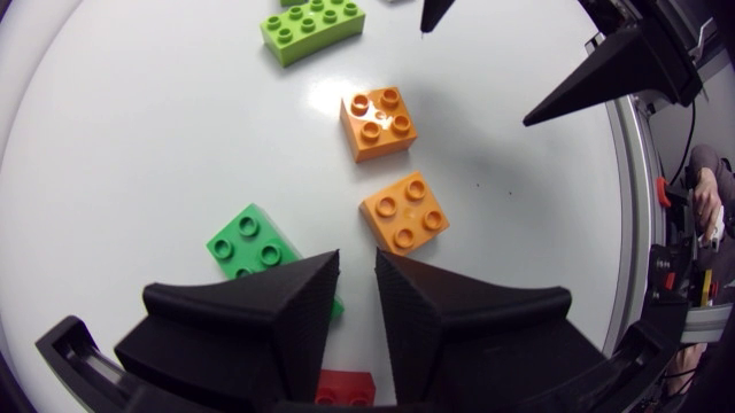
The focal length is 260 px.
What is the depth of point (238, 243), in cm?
10.6
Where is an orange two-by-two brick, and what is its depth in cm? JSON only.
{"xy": [376, 119], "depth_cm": 12.7}
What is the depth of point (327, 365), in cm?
11.4
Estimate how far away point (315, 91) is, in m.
0.15
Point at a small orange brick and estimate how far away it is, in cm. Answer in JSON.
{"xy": [402, 211], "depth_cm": 11.8}
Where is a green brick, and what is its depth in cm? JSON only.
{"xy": [323, 22], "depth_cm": 14.0}
